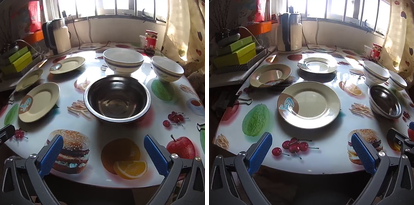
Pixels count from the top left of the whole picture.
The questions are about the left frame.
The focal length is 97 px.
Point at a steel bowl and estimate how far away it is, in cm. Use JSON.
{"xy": [117, 98], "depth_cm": 21.7}
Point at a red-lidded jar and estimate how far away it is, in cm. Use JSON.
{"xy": [150, 42], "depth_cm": 36.5}
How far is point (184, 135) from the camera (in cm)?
14.7
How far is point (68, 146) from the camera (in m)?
0.157
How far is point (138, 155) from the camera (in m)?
0.140
